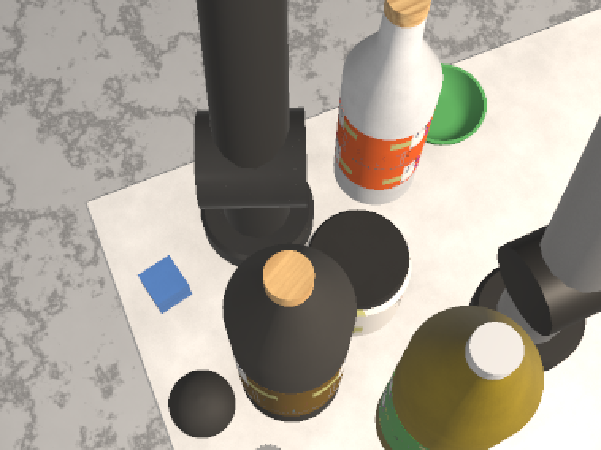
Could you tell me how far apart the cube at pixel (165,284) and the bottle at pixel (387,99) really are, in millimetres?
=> About 267 mm.
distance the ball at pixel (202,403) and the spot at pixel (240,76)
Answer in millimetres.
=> About 287 mm.
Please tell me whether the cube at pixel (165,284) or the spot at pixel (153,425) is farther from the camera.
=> The spot at pixel (153,425).
